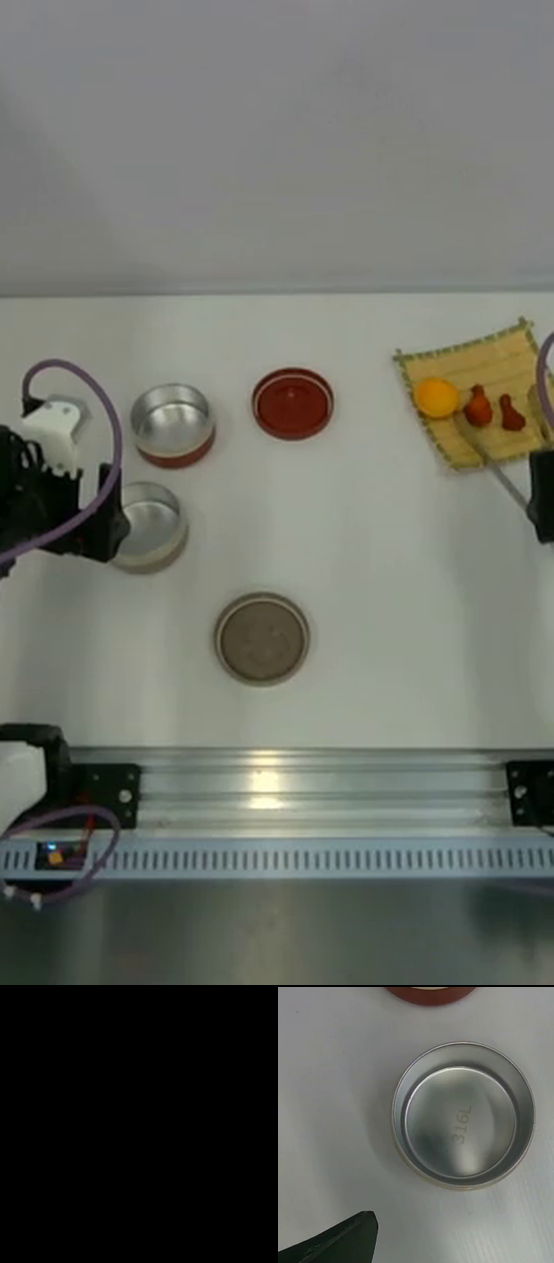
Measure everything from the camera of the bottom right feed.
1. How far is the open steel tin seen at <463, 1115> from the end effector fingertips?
The open steel tin seen at <463, 1115> lies roughly 16.4cm from the fingertips.
